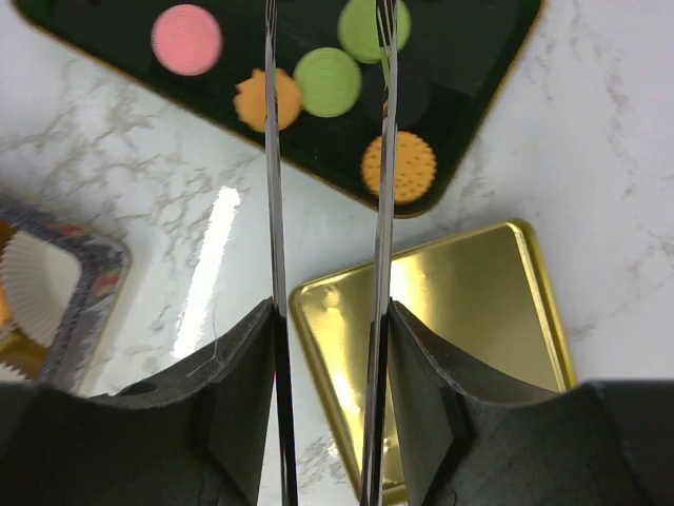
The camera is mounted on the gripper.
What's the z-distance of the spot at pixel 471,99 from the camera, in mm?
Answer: The spot at pixel 471,99 sits about 277 mm away.
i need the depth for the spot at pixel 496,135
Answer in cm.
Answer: The depth is 28.3 cm.
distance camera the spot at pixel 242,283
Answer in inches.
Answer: 11.8 in.
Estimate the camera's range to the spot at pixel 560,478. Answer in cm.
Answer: 4.2 cm from the camera.
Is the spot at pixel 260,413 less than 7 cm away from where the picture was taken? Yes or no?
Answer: no
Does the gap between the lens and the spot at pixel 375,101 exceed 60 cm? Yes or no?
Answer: no
